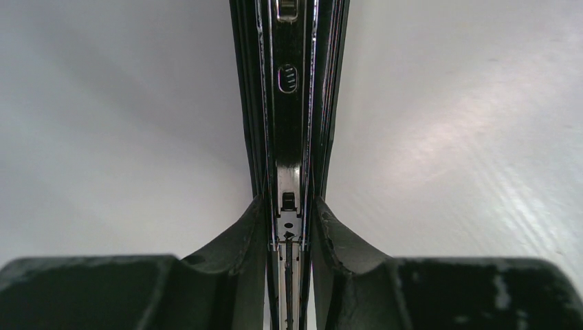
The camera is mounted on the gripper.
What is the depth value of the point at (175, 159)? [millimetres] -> Estimated at 166 mm.
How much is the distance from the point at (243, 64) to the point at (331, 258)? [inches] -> Close to 2.8 in.
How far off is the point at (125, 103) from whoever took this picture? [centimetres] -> I'd estimate 15.1 cm.
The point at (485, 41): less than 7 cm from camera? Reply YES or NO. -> NO.
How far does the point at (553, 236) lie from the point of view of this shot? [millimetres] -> Roughly 162 mm.
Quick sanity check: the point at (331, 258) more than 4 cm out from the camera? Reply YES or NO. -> YES.
